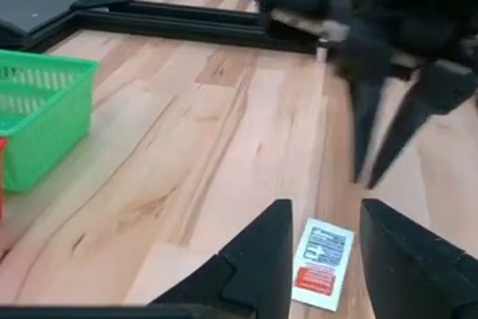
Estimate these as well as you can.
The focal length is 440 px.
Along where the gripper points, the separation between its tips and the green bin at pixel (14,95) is 25.5 centimeters.
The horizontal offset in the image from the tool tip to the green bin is 24.1 centimeters left.
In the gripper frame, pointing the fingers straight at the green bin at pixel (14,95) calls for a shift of 24.1 centimeters left and 2.8 centimeters down.
